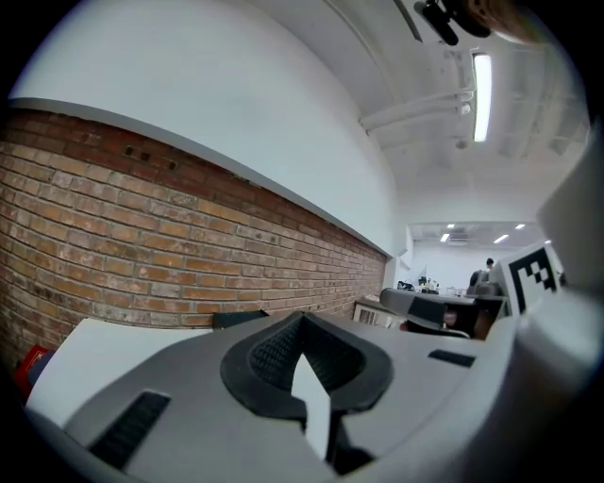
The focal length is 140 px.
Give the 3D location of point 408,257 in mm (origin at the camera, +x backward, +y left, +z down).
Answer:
(-5304, -4563, 690)

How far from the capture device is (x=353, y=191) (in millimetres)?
1123

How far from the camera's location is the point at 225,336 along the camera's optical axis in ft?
0.217

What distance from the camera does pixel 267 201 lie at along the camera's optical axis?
0.718 meters

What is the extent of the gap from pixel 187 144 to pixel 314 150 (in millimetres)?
662

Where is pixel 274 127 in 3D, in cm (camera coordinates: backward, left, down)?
(-56.6, 13.1, -53.7)

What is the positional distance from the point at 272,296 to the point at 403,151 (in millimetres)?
2977

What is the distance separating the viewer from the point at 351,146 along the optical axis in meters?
1.145

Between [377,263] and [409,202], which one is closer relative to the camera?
[377,263]

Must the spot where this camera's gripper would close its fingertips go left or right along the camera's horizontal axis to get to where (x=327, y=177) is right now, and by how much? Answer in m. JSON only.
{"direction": "right", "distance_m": 0.158}

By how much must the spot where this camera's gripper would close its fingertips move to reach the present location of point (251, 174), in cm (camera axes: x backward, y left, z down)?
(-43.1, 21.6, -33.1)

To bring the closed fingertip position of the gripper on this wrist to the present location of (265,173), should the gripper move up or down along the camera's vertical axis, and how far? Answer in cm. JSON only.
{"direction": "up", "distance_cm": 33.6}

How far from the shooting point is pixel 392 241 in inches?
87.68

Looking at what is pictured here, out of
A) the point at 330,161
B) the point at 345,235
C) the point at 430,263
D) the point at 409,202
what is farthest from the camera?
the point at 430,263

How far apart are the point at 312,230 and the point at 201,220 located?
2.203 ft

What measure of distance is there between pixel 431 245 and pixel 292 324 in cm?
843.5

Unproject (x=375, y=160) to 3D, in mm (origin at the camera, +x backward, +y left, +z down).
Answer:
(-1654, -985, -1082)

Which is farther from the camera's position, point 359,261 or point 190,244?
point 359,261

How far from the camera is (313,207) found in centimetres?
80.1

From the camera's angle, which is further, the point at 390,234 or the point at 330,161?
the point at 390,234

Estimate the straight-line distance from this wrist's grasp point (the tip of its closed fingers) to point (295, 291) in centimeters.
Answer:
80.1

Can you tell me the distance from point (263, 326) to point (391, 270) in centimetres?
295.8

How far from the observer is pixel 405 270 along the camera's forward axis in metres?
5.496

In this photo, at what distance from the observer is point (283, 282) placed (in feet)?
2.624

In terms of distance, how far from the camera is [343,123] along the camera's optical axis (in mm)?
1057

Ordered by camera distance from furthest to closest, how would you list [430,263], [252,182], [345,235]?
1. [430,263]
2. [345,235]
3. [252,182]

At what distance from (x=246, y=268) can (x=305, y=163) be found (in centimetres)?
61.9
